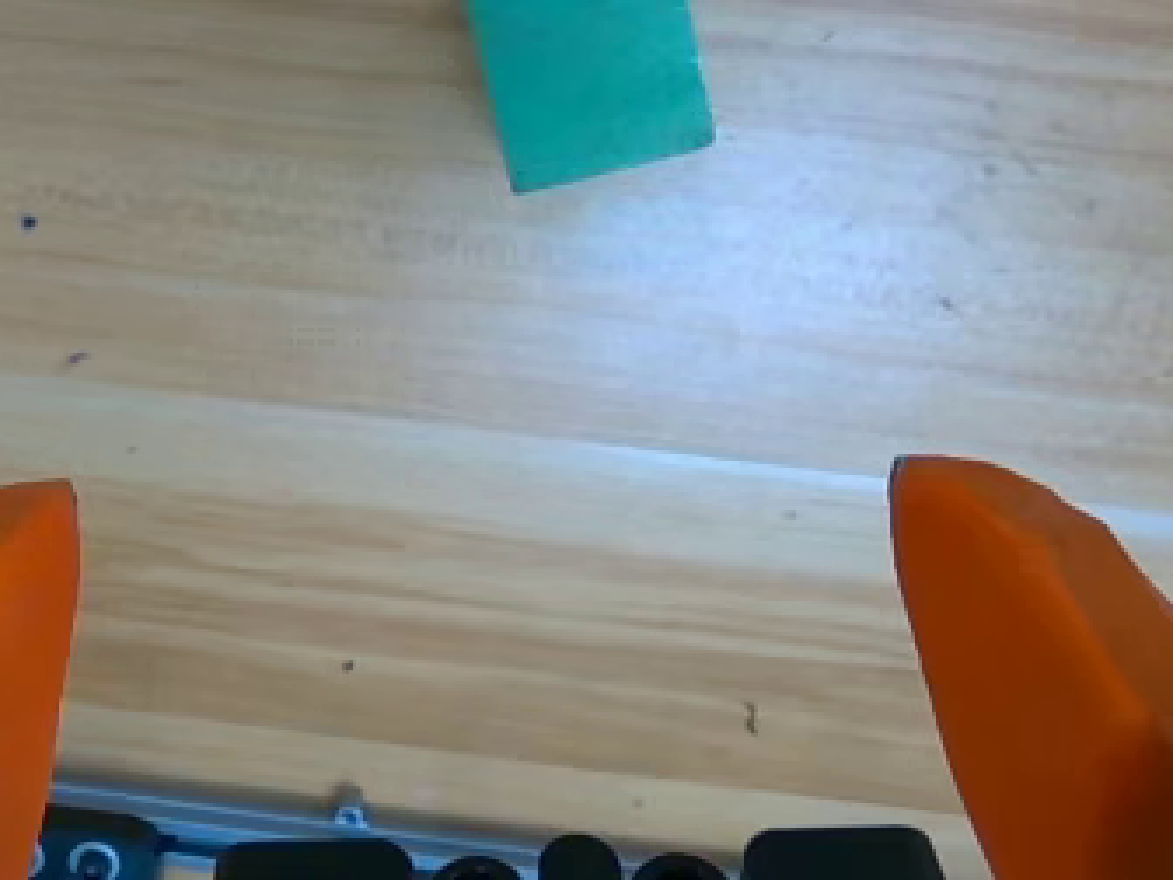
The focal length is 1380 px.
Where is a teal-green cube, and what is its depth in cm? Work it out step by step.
Position in the image: (588, 47)
Endpoints: (490, 86), (693, 36)
Span in pixels = √((693 − 490)² + (86 − 36)²) = 209 px
Actual span ≈ 3.9 cm
Distance from the camera = focal length × actual span / span in pixels = 1380 × 3.9 / 209 = 25.8 cm
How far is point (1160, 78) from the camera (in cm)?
29.1
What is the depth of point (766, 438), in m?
0.33
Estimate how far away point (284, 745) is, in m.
0.37
